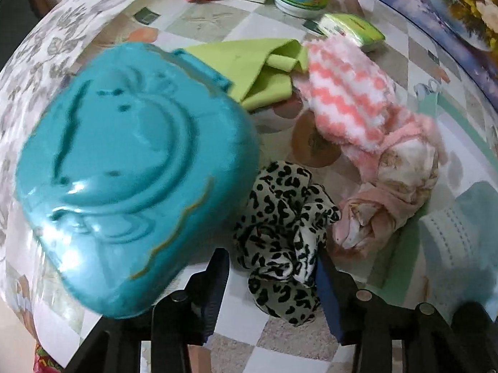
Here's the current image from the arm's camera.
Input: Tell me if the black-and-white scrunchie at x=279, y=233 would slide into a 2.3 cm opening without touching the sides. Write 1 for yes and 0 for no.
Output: 0
